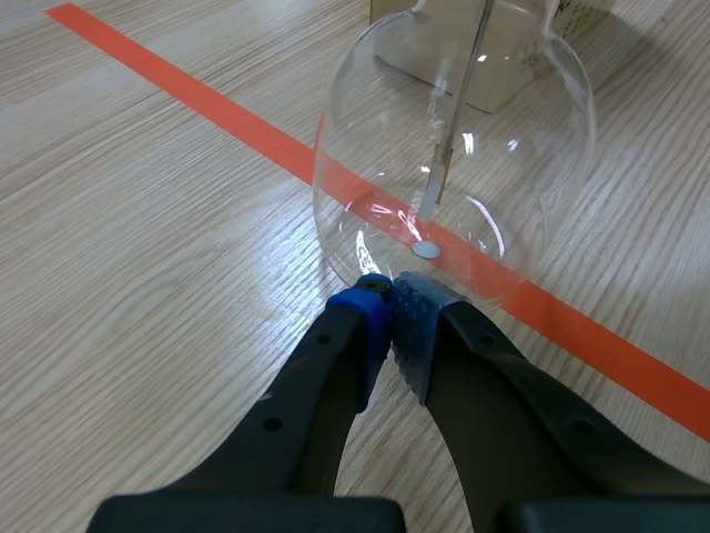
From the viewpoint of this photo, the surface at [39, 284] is 17.8 centimeters away.
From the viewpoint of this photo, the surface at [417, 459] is 14.6 centimeters away.
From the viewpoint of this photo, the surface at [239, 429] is 6.6 centimeters away.
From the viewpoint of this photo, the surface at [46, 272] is 18.1 centimeters away.
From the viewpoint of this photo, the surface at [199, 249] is 19.0 centimeters away.
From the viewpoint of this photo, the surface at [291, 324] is 17.2 centimeters away.
